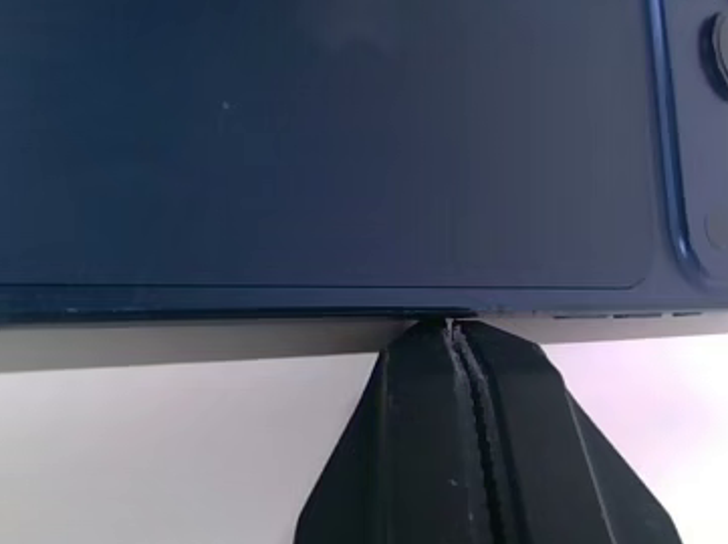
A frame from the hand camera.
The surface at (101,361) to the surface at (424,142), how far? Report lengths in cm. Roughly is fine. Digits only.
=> 5
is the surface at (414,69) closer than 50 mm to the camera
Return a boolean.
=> False
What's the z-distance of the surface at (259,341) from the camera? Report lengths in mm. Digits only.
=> 88
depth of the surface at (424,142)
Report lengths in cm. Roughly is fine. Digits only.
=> 10
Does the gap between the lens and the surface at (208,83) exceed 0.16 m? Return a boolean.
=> False
